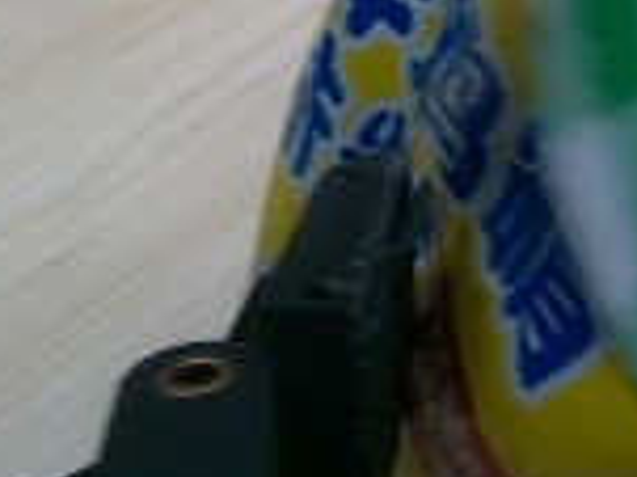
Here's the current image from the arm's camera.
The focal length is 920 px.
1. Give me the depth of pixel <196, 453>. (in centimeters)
Around 6.6 cm
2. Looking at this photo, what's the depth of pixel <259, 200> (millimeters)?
Around 272 mm
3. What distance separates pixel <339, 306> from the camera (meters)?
Around 0.074 m
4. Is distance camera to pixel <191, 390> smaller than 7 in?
Yes
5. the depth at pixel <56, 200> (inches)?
Around 10.9 in
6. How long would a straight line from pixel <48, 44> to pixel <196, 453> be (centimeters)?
Around 27.4 cm
